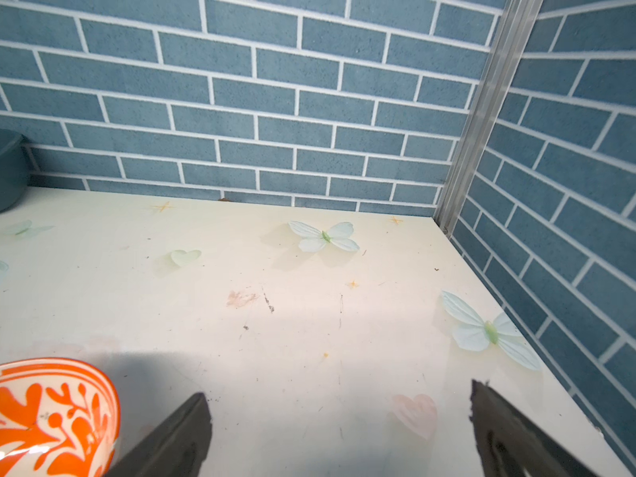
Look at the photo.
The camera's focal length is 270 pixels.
Distance of the point at column 51, row 282 from the lens? Answer in meters.
0.296

What is the distance between the camera and the point at column 584, row 233? Answer in meters.
0.285

Can you measure the point at column 230, row 368 to the point at column 291, row 300? Answer in meters.
0.094

How far does the point at column 446, row 428 lie from the point of view of this shot? Answer in meters.
0.205

distance the point at column 359, row 181 and the point at column 446, row 428
Answer in meters.
0.370

Compute the depth of the point at column 291, row 300 in camera coordinates. Answer in meters.
0.306

What's the camera's distance to the point at column 230, row 368? Answer in meters.
0.232

How far does the point at column 120, row 115 lie from the point of view of this shot? Answer in meters.
0.441

